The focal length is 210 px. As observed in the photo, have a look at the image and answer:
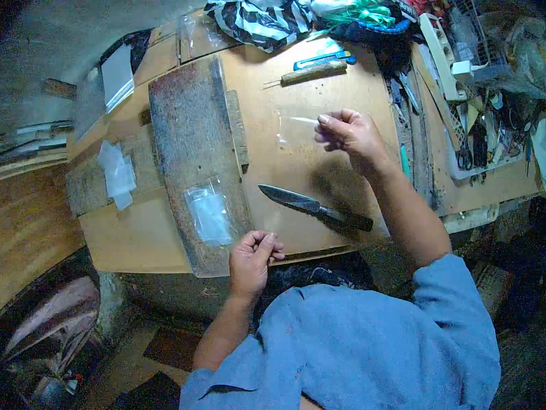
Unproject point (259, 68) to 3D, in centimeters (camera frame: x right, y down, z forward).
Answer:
(-3.2, -30.2, 39.7)

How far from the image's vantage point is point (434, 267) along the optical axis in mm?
254

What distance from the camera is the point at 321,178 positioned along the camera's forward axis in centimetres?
42.4

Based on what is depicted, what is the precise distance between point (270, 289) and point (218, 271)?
0.128 m

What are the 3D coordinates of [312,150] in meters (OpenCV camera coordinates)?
(0.080, -0.112, 0.415)

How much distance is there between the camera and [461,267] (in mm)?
223

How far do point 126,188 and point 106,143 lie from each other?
158 mm

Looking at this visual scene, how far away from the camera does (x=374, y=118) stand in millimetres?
390

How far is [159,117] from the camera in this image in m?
0.377

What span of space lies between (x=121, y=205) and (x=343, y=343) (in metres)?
0.581

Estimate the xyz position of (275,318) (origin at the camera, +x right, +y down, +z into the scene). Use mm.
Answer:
(3, 189, 316)

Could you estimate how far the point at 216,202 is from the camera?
41.0 centimetres

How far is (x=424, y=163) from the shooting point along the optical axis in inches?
15.54

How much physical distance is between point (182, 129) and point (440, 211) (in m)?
0.630

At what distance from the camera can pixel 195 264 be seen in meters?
0.466

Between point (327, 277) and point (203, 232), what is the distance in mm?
283

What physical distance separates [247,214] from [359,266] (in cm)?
25.9

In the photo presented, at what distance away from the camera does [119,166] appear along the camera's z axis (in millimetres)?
426
